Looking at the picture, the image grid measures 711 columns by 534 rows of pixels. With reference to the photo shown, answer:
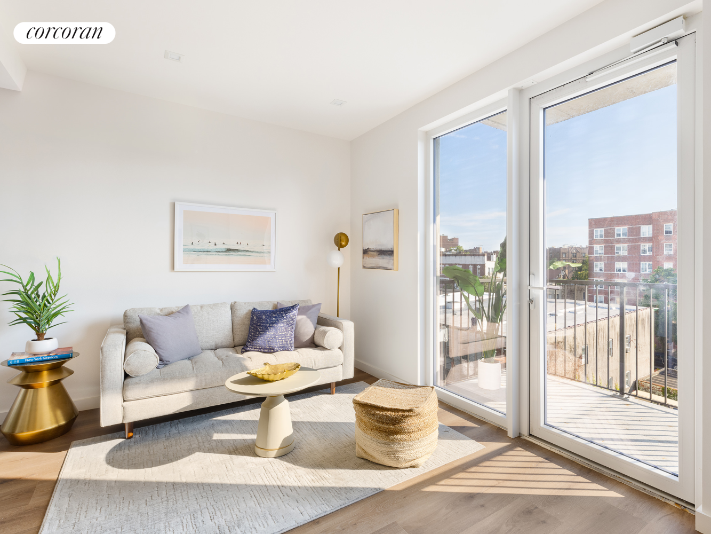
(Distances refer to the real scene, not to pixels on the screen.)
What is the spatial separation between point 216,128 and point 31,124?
146 centimetres

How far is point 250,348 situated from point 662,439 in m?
2.93

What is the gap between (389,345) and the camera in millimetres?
3971

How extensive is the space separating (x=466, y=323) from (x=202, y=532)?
2.38 meters

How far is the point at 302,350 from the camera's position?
11.2 feet

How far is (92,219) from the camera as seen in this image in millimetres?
3213

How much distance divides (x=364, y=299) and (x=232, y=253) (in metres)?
1.57

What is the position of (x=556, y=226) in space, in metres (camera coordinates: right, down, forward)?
(1.40, -0.28, 2.58)

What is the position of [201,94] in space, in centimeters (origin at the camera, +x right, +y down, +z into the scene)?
(-140, -157, 341)

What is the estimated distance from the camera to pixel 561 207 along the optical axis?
2556 mm

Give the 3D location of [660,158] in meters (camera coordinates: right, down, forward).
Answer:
(1.68, -0.60, 2.05)

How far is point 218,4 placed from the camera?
2219mm

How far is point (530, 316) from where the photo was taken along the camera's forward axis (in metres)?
2.72

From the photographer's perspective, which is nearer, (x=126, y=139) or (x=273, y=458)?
(x=273, y=458)

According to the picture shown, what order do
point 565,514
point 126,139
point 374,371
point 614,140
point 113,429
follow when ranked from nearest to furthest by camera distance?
point 565,514, point 614,140, point 113,429, point 126,139, point 374,371

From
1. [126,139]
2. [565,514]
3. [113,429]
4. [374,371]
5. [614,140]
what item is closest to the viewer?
[565,514]

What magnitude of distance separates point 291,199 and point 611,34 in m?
3.10

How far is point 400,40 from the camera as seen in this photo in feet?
8.48

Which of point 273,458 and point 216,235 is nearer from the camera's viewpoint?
point 273,458

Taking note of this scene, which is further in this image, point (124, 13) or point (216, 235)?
point (216, 235)

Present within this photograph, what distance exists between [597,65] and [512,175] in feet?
2.63

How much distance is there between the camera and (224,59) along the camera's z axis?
281 cm

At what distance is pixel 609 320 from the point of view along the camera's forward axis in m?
2.28
